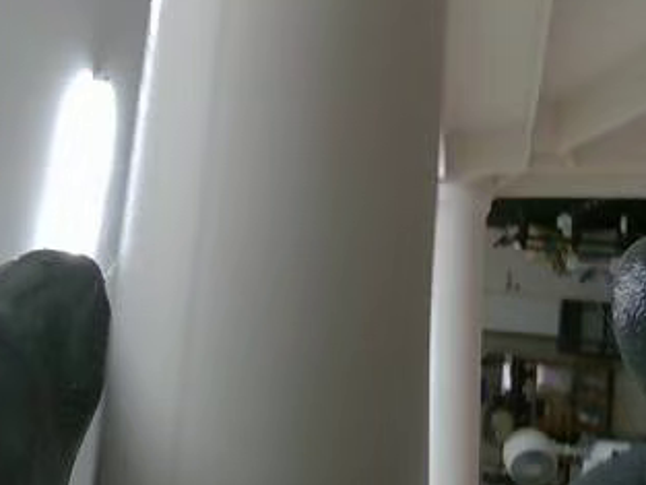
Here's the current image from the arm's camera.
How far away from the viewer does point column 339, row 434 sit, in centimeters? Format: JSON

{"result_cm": 7.3}

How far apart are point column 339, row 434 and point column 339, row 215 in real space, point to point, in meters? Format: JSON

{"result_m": 0.019}

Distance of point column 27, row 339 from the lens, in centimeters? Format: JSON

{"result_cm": 7.4}

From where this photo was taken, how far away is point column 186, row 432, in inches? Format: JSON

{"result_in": 2.9}

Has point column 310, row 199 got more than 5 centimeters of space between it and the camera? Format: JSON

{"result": true}

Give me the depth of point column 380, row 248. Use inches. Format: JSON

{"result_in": 3.0}

